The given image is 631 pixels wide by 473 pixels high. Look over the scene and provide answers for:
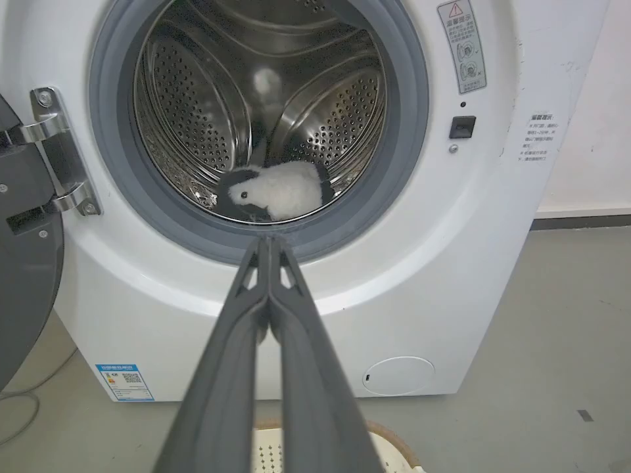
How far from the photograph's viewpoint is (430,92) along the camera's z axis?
32.3 centimetres

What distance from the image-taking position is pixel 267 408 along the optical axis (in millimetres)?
560

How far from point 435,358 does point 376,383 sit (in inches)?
4.15

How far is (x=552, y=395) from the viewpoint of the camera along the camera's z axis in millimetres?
620

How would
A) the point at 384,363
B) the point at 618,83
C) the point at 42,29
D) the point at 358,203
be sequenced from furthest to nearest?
the point at 618,83, the point at 384,363, the point at 358,203, the point at 42,29

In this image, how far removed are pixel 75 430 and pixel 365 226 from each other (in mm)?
630

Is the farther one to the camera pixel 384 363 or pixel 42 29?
pixel 384 363

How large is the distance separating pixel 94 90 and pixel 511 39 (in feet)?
1.266

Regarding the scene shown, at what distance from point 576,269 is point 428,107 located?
84.5 cm

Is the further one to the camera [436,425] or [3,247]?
[436,425]

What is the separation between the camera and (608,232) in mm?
1057

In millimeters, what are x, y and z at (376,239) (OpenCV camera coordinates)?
(73, 4, 412)

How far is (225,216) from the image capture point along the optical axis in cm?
47.9

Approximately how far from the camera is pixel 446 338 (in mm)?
498

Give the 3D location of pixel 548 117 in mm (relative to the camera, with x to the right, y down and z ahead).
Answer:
(221, -114, 324)

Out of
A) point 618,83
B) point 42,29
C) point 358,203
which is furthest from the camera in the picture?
point 618,83

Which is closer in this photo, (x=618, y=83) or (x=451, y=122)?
(x=451, y=122)

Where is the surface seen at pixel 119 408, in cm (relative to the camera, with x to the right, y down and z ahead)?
(-37.2, 32.9, 56.7)

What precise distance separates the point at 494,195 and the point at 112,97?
1.343 feet

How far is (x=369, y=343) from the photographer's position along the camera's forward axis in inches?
19.23

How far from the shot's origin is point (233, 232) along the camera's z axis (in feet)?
1.476

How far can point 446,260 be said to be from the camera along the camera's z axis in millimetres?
410

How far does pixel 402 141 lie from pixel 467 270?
0.189 m
